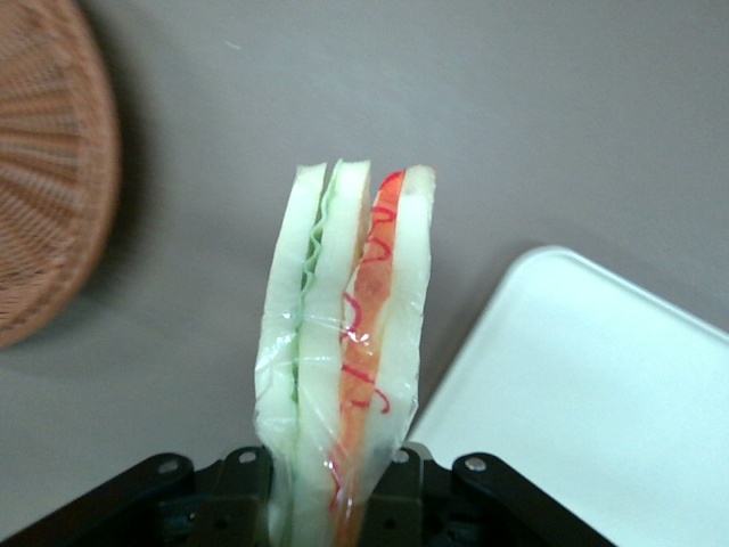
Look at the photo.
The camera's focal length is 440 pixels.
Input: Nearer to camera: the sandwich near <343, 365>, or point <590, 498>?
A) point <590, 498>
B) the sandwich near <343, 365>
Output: B
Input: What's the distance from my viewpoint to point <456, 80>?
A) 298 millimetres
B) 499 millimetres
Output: A
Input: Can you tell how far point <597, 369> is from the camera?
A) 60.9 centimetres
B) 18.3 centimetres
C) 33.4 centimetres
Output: C
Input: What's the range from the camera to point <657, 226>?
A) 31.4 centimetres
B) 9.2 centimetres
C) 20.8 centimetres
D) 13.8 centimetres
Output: A
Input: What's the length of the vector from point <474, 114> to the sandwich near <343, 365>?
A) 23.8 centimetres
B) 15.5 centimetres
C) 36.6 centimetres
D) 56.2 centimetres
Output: A
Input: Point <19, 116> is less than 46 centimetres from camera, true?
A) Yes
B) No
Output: A
